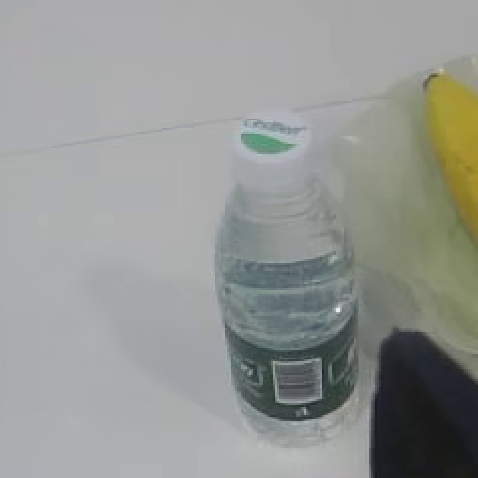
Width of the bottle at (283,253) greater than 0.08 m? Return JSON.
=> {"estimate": false}
